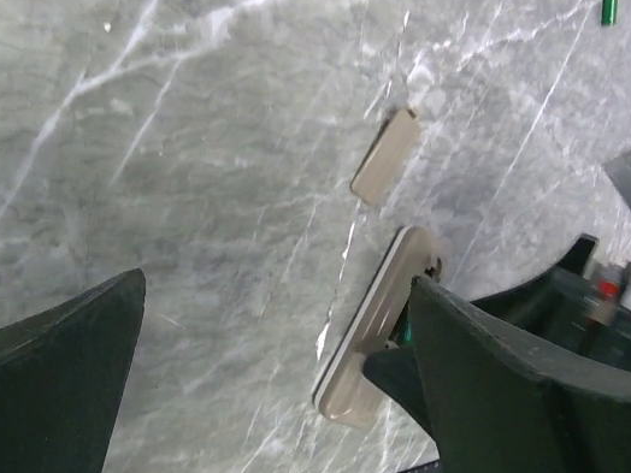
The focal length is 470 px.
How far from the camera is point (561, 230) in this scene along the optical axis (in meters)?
0.475

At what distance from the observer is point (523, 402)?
0.257 ft

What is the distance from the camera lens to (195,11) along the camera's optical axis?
0.623 ft

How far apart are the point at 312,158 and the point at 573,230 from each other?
1.198 ft

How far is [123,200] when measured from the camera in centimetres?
19.0

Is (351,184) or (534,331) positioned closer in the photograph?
(534,331)

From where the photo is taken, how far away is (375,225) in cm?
29.4

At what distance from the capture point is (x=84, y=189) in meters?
0.179

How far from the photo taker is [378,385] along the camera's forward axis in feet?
0.857

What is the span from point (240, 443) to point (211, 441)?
20 millimetres

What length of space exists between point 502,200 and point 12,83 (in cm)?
34.5

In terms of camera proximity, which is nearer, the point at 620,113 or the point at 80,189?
the point at 80,189

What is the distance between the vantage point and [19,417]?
80 millimetres

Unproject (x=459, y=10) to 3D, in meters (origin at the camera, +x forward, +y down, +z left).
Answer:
(0.296, -0.143, -0.090)

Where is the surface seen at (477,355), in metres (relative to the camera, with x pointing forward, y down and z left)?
(0.097, 0.024, -0.033)

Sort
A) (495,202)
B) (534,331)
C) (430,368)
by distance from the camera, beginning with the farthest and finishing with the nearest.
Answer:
(495,202) → (534,331) → (430,368)

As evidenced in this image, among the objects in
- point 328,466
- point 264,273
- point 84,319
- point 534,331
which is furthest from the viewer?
point 328,466

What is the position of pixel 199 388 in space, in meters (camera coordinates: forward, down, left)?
(0.237, 0.077, 0.059)

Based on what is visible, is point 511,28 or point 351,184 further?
point 511,28

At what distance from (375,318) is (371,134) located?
0.112 metres

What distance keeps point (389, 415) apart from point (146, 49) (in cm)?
29.7

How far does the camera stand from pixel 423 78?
290mm

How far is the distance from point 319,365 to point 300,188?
113 millimetres
